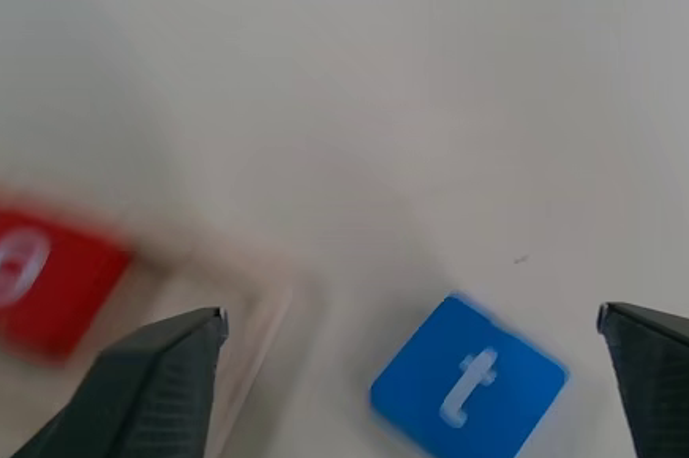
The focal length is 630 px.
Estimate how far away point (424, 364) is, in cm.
13.9
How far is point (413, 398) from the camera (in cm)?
13.6
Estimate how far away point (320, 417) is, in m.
0.139
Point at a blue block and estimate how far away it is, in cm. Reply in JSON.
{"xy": [468, 387], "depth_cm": 13.5}
